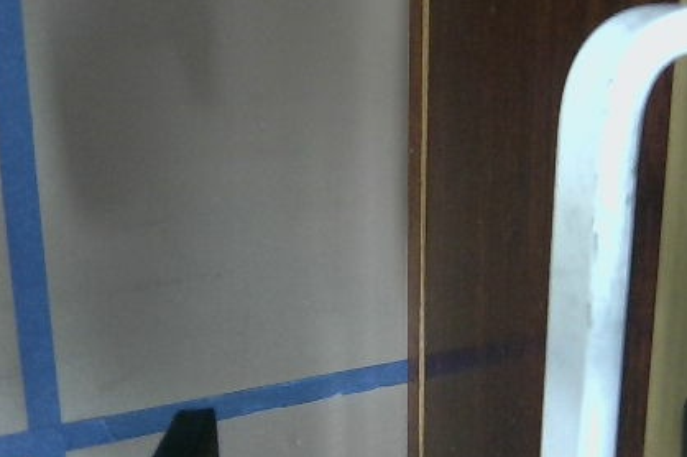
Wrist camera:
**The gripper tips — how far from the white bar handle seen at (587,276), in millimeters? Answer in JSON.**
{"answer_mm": 55}

